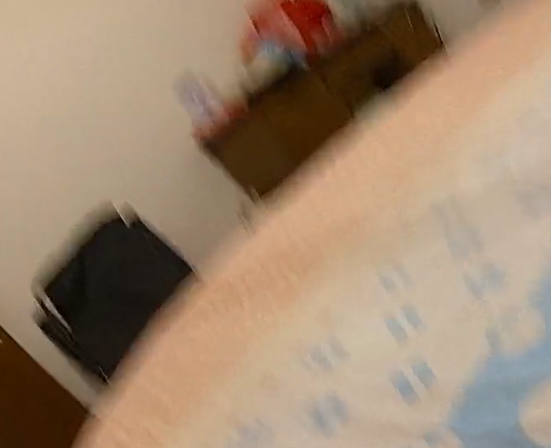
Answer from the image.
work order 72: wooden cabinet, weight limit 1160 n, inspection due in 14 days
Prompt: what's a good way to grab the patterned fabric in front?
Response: pinch a fold and lift gently

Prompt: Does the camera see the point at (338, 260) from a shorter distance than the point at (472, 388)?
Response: no

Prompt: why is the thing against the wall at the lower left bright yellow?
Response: it's not yellow, it's black.

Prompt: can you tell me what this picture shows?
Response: a blurry, tilted view of a room with light fabric with blue patterns up close, a brown wooden piece of furniture with things on top, and a black object by a pale wall.

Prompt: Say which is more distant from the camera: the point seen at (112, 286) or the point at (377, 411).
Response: the point seen at (112, 286)

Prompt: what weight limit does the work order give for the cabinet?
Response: the work order gives a weight limit of 1160 n.

